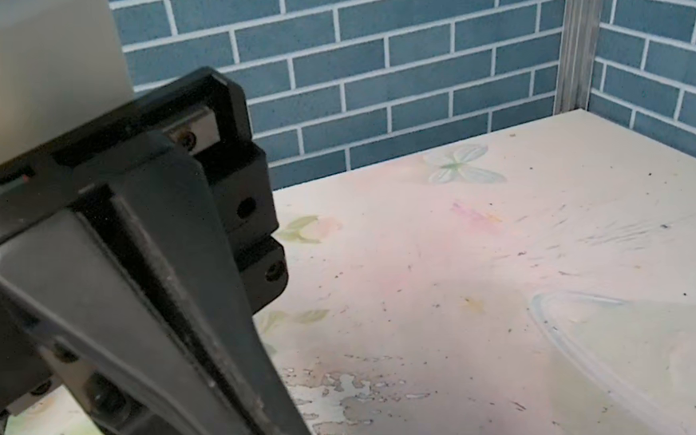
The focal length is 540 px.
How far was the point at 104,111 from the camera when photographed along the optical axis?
12.6cm

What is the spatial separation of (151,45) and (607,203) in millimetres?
506

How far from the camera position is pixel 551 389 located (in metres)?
0.366

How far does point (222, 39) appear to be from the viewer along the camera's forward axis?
63.1 centimetres

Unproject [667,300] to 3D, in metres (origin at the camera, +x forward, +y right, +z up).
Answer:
(0.431, 0.246, -0.062)

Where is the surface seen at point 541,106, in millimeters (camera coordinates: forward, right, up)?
(824, 279, 146)

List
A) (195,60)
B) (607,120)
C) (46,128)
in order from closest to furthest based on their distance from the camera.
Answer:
(46,128), (195,60), (607,120)

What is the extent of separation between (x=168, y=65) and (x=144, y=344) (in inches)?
23.00

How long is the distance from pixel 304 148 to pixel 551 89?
1.224 feet

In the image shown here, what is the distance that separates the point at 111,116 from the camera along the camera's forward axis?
12.5cm

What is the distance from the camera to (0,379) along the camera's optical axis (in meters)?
0.103

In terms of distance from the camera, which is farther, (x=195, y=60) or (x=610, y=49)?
(x=610, y=49)

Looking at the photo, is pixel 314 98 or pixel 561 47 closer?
pixel 314 98

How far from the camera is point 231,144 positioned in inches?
5.39

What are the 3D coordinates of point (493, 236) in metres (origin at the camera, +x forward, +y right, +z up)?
(0.530, 0.138, -0.021)

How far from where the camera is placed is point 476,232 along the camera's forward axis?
1.770ft

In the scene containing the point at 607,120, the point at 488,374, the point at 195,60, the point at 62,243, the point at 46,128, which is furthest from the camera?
the point at 607,120

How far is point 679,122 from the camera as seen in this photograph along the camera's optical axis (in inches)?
26.57

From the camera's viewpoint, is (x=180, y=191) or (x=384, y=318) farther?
(x=384, y=318)

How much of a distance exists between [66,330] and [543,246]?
0.476 metres

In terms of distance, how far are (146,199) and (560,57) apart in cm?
79.6

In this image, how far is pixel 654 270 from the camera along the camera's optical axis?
463mm

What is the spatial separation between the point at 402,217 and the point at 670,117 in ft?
1.188
